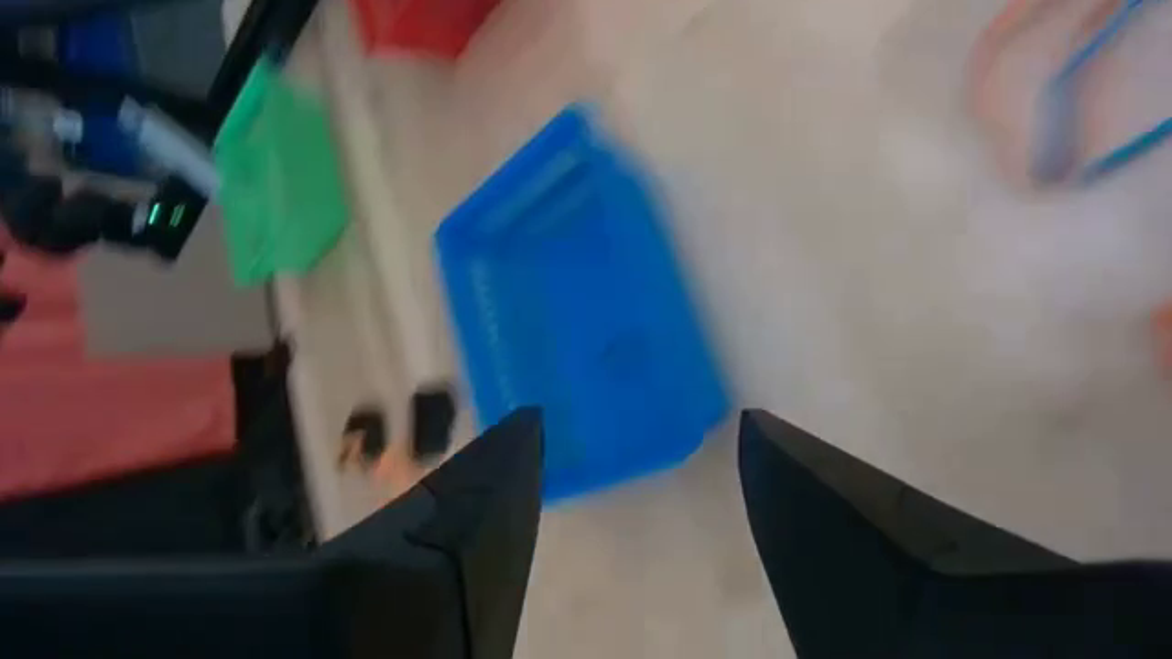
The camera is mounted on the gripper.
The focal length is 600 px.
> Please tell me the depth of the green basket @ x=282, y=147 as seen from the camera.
455 millimetres.
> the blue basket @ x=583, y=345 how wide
112 millimetres.
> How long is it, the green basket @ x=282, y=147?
171 millimetres.
